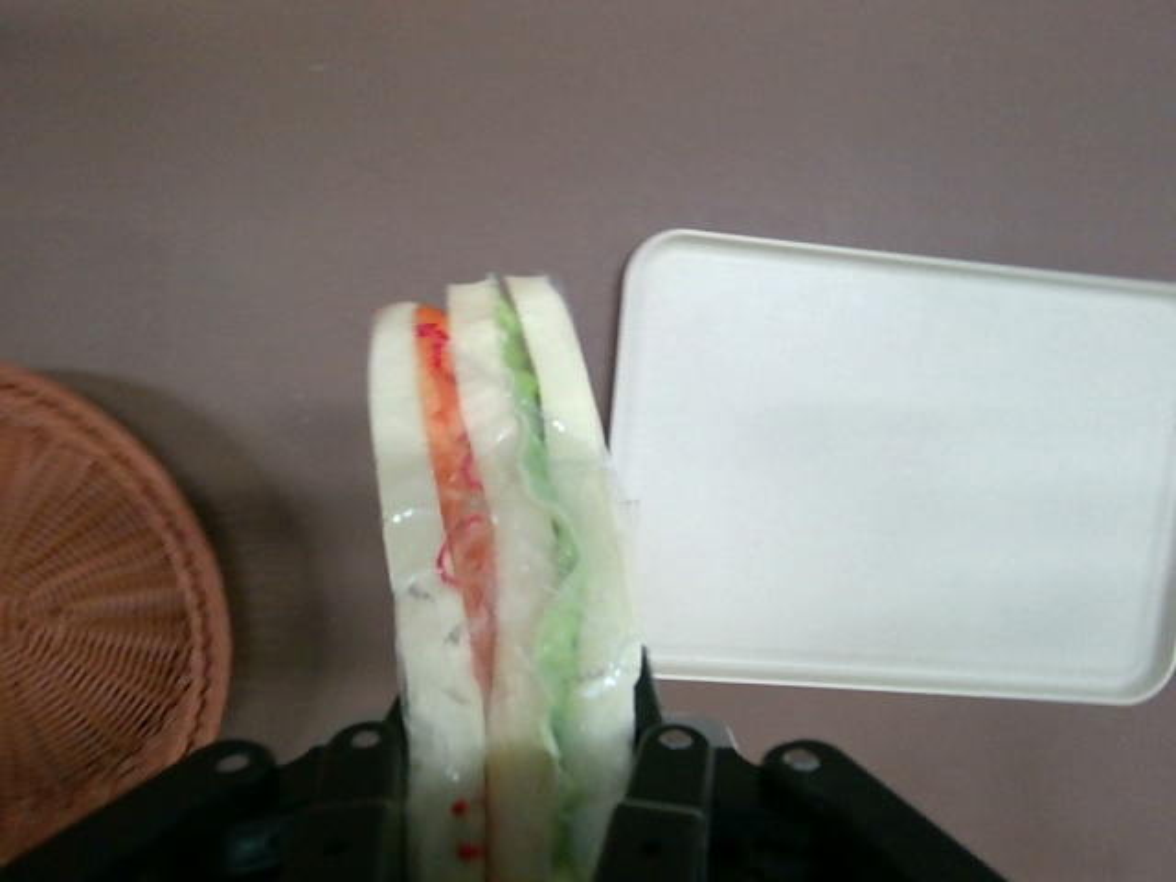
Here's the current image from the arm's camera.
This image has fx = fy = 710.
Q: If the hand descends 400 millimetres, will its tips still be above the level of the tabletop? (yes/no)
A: no
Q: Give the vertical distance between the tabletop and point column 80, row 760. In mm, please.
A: roughly 16 millimetres
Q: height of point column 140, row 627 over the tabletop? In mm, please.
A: roughly 15 millimetres
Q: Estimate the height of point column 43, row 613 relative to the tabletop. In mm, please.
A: roughly 16 millimetres
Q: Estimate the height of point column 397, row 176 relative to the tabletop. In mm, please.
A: roughly 0 millimetres
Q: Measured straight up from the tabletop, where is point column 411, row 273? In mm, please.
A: roughly 0 millimetres
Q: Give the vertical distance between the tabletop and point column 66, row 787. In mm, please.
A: roughly 19 millimetres
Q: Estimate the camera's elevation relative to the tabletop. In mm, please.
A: roughly 421 millimetres
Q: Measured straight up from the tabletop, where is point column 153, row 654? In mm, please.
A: roughly 15 millimetres
